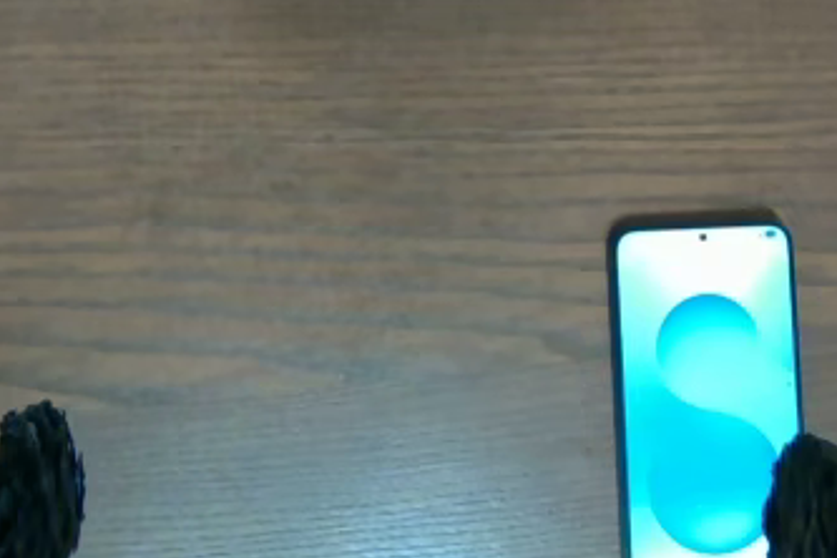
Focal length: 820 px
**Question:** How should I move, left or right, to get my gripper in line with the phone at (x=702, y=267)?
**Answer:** Right.

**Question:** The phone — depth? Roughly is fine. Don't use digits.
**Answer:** Thirty-two centimetres.

